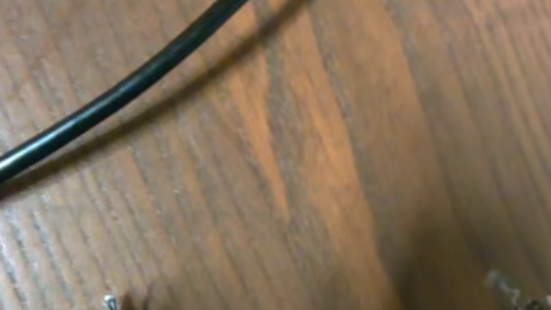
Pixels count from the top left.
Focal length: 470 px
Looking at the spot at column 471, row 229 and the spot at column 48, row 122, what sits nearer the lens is the spot at column 48, row 122.
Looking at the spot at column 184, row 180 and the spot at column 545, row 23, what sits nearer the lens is the spot at column 184, row 180.
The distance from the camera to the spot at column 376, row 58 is 0.130 meters.
